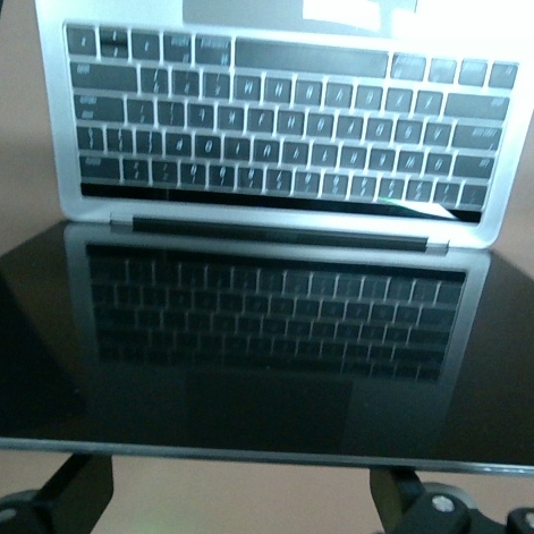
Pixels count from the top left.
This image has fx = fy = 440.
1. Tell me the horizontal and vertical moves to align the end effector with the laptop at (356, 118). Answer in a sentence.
Adjust 6.4 centimetres to the right and 15.1 centimetres up.
